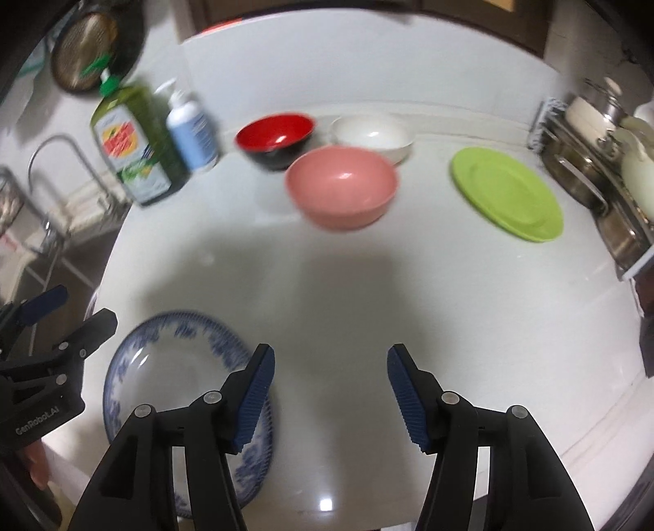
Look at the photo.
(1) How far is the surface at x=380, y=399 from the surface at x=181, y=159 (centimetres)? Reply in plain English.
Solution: ~44.8 cm
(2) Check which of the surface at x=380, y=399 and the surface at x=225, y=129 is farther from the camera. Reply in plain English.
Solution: It would be the surface at x=225, y=129.
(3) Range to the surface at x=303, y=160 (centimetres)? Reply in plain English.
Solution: I'd say 27.8 cm.
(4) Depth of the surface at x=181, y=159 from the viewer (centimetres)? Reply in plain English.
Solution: The depth is 33.4 cm.
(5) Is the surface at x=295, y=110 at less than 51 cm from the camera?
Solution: Yes.
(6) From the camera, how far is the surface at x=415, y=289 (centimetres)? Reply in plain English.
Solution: Around 24.1 cm.
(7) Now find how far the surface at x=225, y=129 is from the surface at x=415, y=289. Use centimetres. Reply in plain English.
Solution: 41.0 cm
